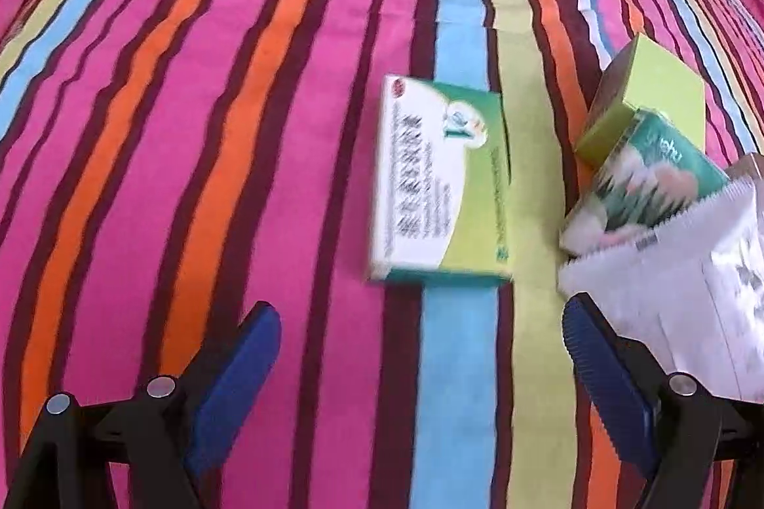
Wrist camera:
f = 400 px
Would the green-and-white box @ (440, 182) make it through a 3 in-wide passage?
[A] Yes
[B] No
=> A
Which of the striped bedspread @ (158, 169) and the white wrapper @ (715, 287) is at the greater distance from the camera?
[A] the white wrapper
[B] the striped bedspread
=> B
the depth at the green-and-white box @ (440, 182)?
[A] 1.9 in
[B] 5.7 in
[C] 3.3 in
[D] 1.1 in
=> B
